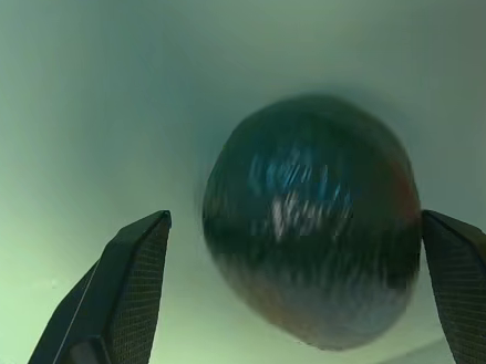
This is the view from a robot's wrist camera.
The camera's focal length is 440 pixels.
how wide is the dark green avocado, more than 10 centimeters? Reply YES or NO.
NO

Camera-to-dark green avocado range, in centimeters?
10.5 centimeters

